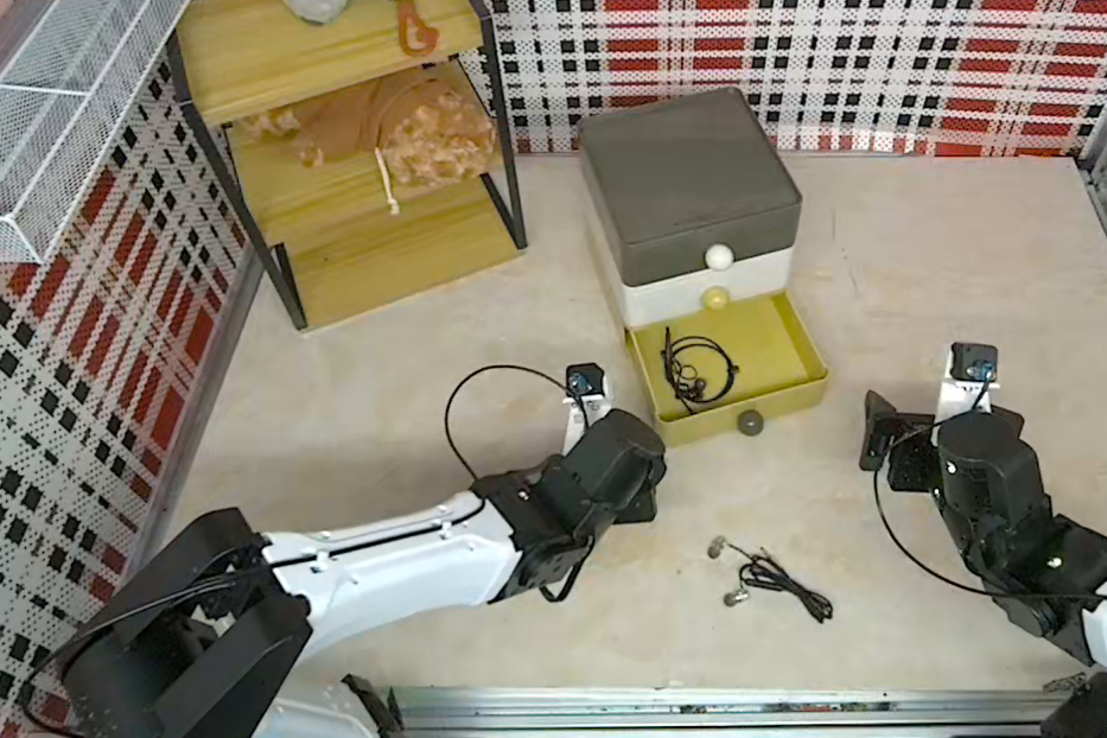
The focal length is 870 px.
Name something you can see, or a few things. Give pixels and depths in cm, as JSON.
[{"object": "white middle drawer", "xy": [669, 292], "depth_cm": 92.9}, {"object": "grey top drawer", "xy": [686, 180], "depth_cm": 92.6}, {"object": "black earphones", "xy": [761, 571], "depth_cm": 86.7}, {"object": "three-drawer storage cabinet", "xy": [698, 214], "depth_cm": 89.4}, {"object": "brown plush bear", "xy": [434, 125], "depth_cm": 90.4}, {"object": "wooden three-tier shelf", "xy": [355, 107], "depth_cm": 91.3}]
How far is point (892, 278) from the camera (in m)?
1.111
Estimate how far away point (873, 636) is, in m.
0.840
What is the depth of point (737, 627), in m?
0.843
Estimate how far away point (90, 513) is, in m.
0.869
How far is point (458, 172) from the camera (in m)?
0.928
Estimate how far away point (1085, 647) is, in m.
0.592
